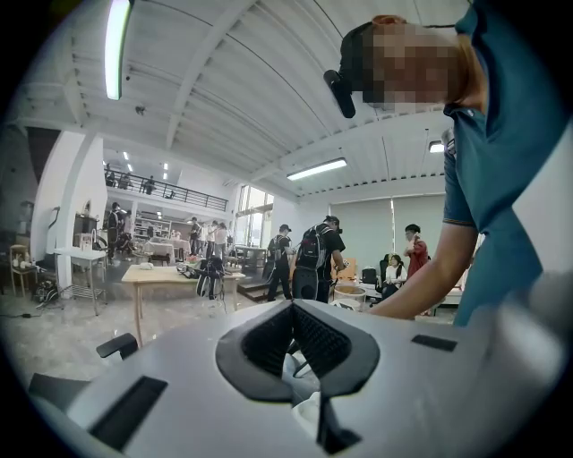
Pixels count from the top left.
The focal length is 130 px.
[request] What's the camera depth reading for the surface at (355, 258)?
[reply] Close to 3.31 m.
[request] How much is the distance from the surface at (305, 124) to the surface at (345, 296)?
[reply] Somewhere around 2.86 m.
[request] Judging by depth only, is the surface at (345, 296) nearer to the viewer than the surface at (218, 296)?
[reply] No
[request] I want the one farther from the camera, the surface at (305, 124) or the surface at (314, 216).
[reply] That would be the surface at (314, 216).
